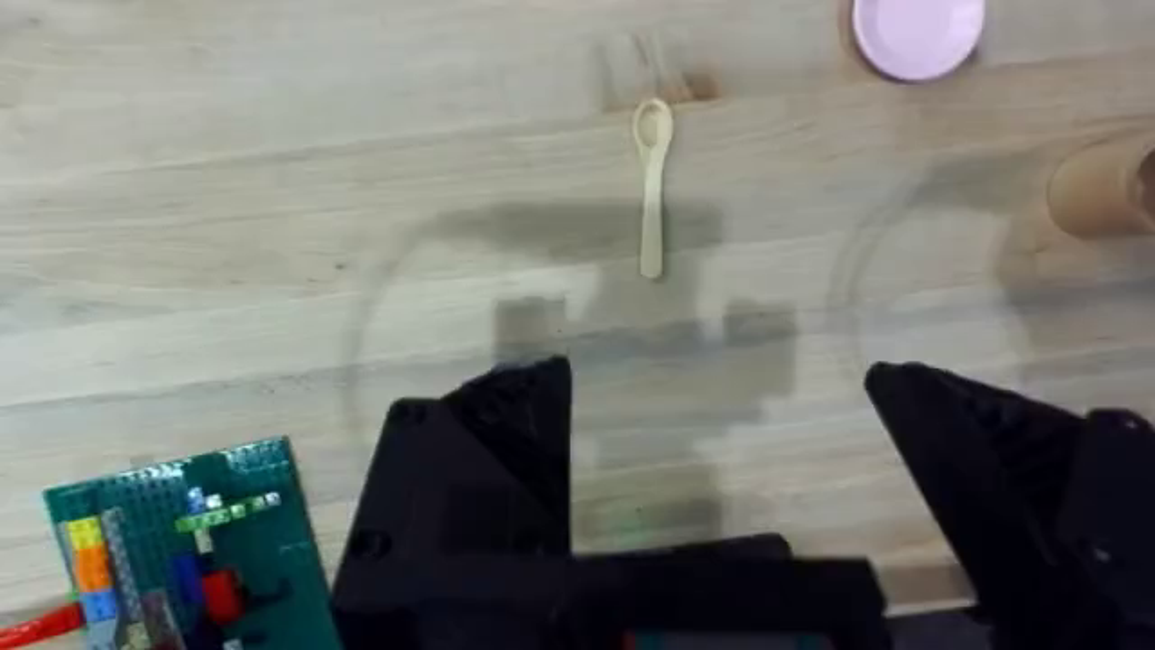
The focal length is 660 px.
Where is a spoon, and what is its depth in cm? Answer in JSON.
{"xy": [652, 116], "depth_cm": 41.2}
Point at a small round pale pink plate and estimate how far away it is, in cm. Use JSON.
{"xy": [915, 35], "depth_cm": 40.5}
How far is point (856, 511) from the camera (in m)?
0.442
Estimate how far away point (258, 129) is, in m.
0.410
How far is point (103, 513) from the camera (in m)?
0.427
